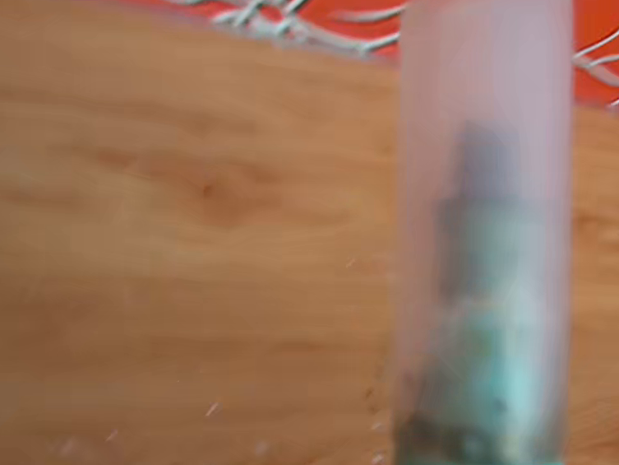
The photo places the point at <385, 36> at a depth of 0.54 m.
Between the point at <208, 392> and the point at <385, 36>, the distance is 0.36 m.
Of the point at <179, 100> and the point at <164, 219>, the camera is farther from the point at <179, 100>.
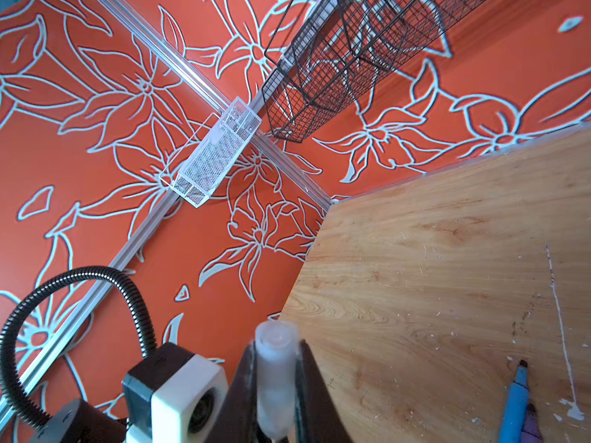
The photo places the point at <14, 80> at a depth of 0.49 m.
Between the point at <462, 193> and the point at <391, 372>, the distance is 0.32 m.
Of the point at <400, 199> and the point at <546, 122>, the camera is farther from the point at <400, 199>.
